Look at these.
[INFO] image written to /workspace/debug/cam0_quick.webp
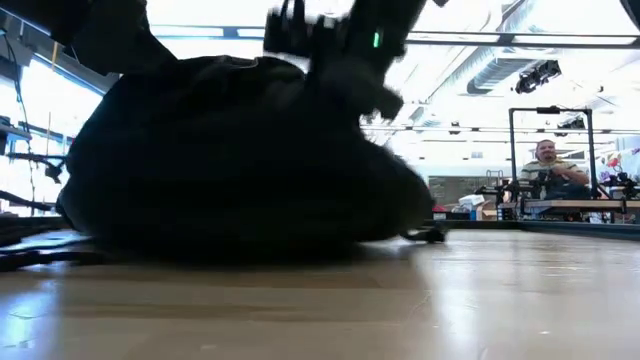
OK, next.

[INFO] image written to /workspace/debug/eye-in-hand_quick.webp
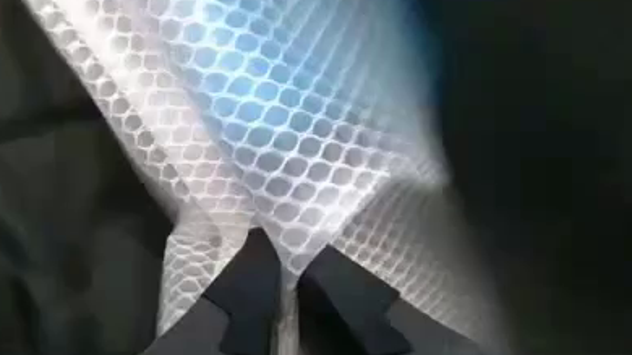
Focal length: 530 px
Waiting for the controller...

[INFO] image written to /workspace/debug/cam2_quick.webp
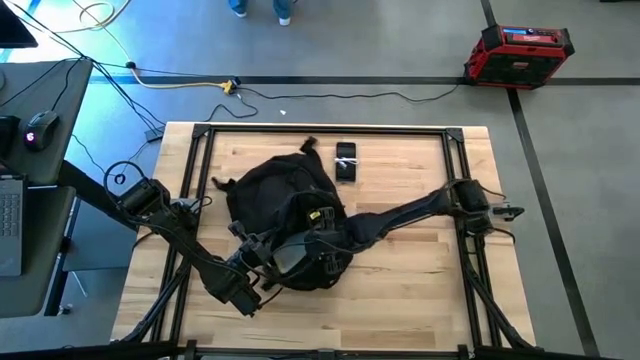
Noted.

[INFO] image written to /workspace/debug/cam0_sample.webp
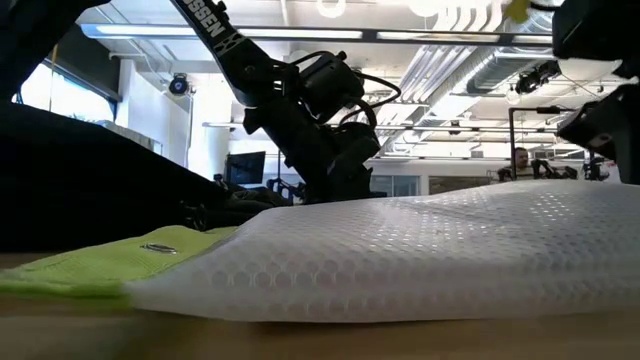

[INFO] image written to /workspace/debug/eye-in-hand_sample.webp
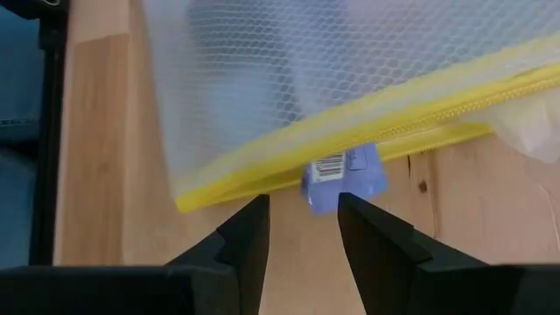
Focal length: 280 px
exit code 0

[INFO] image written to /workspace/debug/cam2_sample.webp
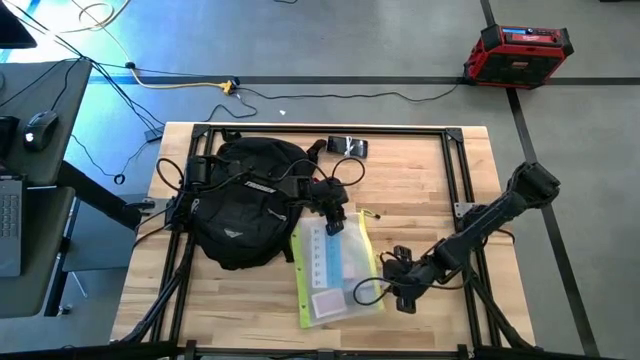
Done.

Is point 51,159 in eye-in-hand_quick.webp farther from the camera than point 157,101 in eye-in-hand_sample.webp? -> no
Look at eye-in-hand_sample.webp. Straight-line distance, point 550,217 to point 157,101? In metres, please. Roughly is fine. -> 0.22 metres
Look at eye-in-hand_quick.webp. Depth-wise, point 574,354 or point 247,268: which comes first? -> point 247,268
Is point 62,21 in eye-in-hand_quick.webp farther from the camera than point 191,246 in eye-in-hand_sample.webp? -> no
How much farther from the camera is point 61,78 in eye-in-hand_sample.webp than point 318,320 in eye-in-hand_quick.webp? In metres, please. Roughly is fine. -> 0.12 metres
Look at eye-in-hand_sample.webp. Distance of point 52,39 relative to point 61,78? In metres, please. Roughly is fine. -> 0.03 metres
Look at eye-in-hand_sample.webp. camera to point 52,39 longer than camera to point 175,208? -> yes
